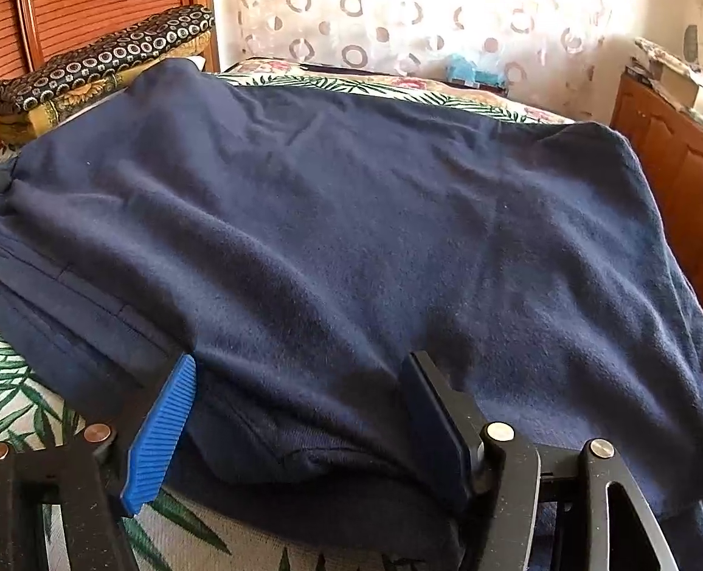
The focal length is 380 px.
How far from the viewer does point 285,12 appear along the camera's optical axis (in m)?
1.78

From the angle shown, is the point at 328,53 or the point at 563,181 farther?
the point at 328,53

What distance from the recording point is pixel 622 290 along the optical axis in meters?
0.14

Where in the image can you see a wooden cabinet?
(696,188)

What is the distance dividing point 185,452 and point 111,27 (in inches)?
48.72

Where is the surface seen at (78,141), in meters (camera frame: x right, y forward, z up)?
(-0.228, 0.243, 0.121)

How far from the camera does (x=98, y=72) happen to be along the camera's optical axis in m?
0.29

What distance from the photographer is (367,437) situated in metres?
0.11

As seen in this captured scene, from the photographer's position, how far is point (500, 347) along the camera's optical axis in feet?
0.45

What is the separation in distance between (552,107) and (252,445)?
226.2cm

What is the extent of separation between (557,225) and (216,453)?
0.19m

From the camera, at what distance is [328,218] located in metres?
0.20

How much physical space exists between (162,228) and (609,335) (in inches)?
8.51

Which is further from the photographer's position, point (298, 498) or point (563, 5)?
point (563, 5)

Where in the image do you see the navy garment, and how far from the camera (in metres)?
(362, 237), 0.192 metres

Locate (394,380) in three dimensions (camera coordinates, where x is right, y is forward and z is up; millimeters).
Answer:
(15, 126, -32)

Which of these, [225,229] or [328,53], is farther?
[328,53]

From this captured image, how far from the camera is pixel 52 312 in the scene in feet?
0.47

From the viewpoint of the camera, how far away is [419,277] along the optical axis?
0.556ft
